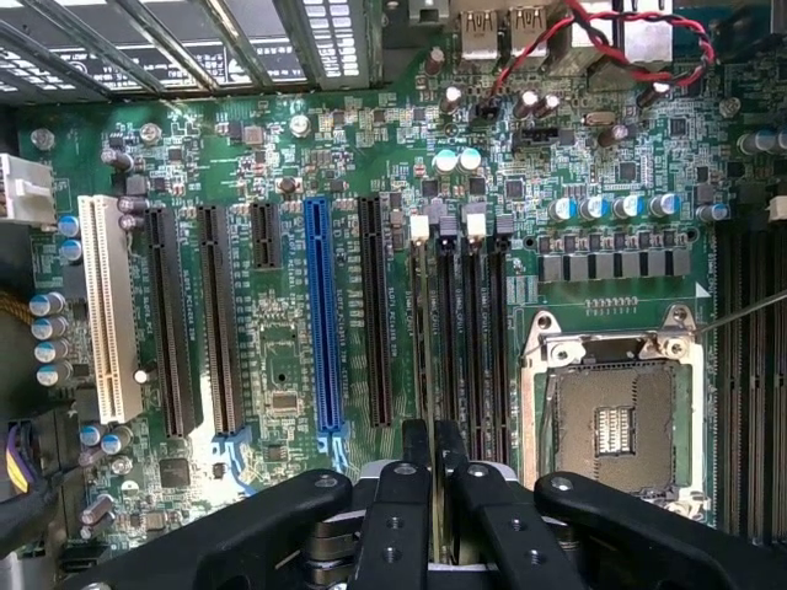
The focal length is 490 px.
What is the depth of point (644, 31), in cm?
16.1
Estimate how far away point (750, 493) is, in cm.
20.1
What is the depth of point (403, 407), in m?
0.199
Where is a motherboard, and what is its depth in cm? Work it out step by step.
Pixel: (279, 277)
Edges: (40, 304), (715, 273)
Size in the image = sqrt((715 - 40)^2 + (304 - 273)^2) = 676 px
Actual size ≈ 26.9 cm
Distance = focal length * actual size / size in the image = 490 * 26.9 / 676 = 19.5 cm
